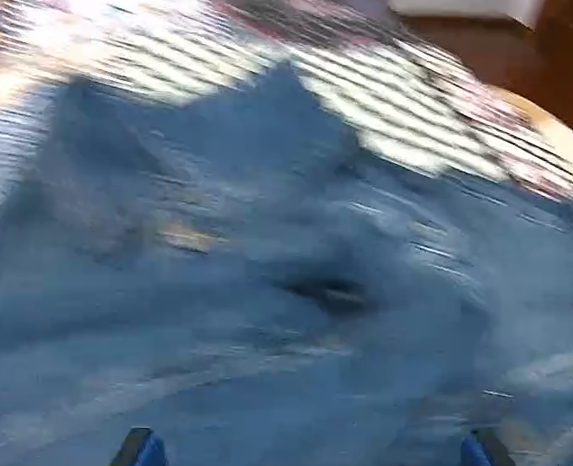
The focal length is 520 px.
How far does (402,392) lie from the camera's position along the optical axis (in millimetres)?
236

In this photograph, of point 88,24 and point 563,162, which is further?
point 88,24

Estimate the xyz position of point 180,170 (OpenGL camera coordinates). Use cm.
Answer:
(-6.0, 3.6, -28.7)

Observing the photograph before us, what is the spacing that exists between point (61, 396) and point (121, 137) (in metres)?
0.141

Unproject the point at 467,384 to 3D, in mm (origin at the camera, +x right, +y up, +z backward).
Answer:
(92, -75, -243)

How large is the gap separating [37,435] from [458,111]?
0.402 m

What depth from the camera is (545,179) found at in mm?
378

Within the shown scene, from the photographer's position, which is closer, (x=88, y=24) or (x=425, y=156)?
(x=425, y=156)

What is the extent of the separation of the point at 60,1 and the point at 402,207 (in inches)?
17.99

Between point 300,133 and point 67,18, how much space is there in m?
0.356

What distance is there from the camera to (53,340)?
0.229 m

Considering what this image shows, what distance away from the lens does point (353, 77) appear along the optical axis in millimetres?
442

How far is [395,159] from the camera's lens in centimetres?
37.6

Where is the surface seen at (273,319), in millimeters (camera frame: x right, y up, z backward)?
(-6, -42, -251)

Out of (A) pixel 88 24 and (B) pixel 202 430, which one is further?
(A) pixel 88 24

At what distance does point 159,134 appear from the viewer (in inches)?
11.52

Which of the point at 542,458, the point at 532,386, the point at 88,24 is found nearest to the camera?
the point at 542,458

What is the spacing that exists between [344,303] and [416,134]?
0.192 meters

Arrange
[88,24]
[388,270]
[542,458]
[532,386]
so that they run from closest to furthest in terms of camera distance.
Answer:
1. [542,458]
2. [532,386]
3. [388,270]
4. [88,24]

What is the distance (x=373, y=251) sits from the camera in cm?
29.1

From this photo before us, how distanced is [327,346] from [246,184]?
0.107 metres

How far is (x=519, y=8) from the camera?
83.24 inches

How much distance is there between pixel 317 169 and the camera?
1.037ft
